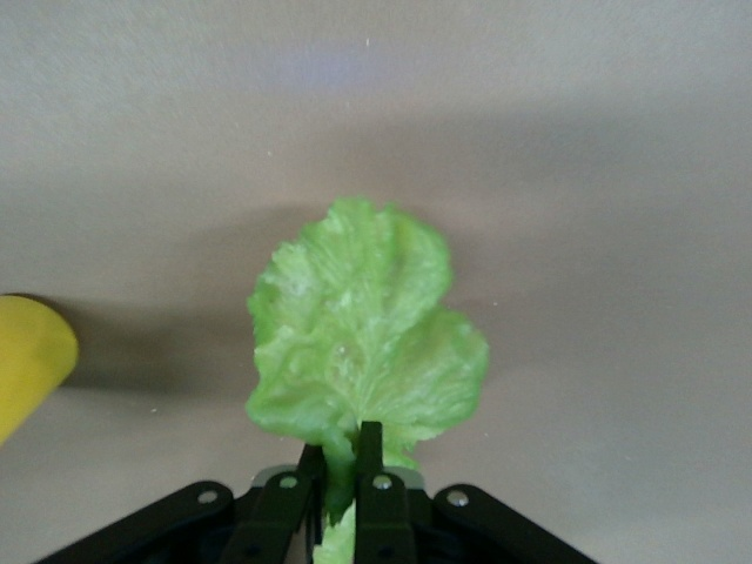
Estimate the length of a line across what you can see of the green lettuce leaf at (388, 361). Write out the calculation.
True span ~ 8.3 cm
Edges: (254, 422), (470, 324)
Span in the image = sqrt((470 - 254)**2 + (422 - 324)**2) = 237 px
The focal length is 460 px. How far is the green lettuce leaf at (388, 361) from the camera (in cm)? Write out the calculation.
Depth = focal length * true span / span in the image = 460 * 8.3 / 237 = 16.1 cm
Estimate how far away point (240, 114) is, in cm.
17.9
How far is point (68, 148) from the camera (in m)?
0.177
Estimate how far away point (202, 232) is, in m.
0.195
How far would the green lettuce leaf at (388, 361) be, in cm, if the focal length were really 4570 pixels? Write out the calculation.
Depth = focal length * true span / span in the image = 4570 * 8.3 / 237 = 160.0 cm
